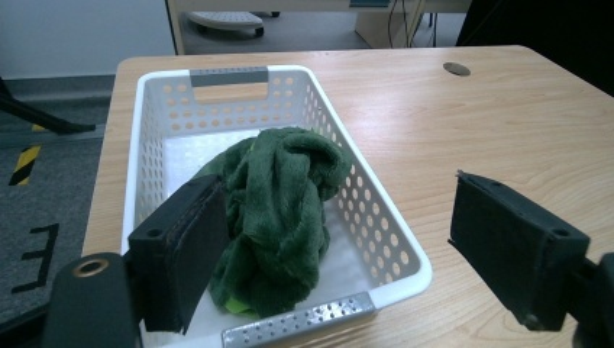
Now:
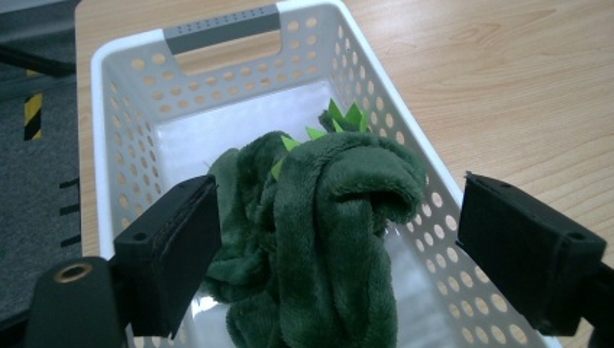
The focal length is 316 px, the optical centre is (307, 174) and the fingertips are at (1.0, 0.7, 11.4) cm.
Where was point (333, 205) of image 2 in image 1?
[285, 152]
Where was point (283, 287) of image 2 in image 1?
[248, 198]
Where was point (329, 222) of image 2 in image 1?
[282, 160]
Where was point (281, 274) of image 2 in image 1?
[248, 191]
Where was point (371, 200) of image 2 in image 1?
[310, 157]
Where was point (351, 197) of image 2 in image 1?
[298, 152]
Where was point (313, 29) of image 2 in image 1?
[290, 86]
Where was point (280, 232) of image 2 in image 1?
[252, 167]
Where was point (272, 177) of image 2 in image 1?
[250, 151]
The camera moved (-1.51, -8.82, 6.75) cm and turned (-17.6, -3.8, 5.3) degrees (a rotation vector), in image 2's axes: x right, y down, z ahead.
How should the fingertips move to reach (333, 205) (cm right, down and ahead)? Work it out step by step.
In image 1: (285, 152)
Lens distortion: small
Corrected for the turn = (285, 152) rotated by (17.6, 3.8, -5.3) degrees = (299, 51)
Parallax in y = 51 - 205 = -154 px
Pixels from centre = 51 - 174 = -123 px
Depth = (focal length * move down - pixels from centre * move ahead) / parallax = (316 * (-8.82) - (-123) * 6.75) / (-154) = (-2787.12 - (-830.25)) / (-154) = -1956.87 / (-154) = 12.7 cm
Right of the camera = (x - centre x) * depth / focal length = (333 - 307) * 12.7 / 316 = 1.0 cm
Down from the camera = (y - centre y) * depth / focal length = (205 - 174) * 12.7 / 316 = 1.2 cm
From the fingertips = (right, down, depth) - fingertips = (1.0, 1.2, 12.7) - (1.0, 0.7, 11.4) = (0.0, 0.5, 1.3) cm
If I closed now, would that point be between the fingertips? maybe
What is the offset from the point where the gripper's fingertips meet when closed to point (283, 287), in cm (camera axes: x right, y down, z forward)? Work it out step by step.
In image 1: (248, 198)
Lens distortion: small
Corrected for the turn = (248, 198) rotated by (17.6, 3.8, -5.3) degrees = (266, 104)
Parallax in y = 104 - 287 = -183 px
Pixels from centre = 104 - 174 = -70 px
Depth = (focal length * move down - pixels from centre * move ahead) / parallax = (316 * (-8.82) - (-70) * 6.75) / (-183) = (-2787.12 - (-472.5)) / (-183) = -2314.62 / (-183) = 12.6 cm
Right of the camera = (x - centre x) * depth / focal length = (283 - 307) * 12.6 / 316 = -1.0 cm
Down from the camera = (y - centre y) * depth / focal length = (287 - 174) * 12.6 / 316 = 4.5 cm
From the fingertips = (right, down, depth) - fingertips = (-1.0, 4.5, 12.6) - (1.0, 0.7, 11.4) = (-2.0, 3.8, 1.2) cm
If I closed now, would that point be between the fingertips? no
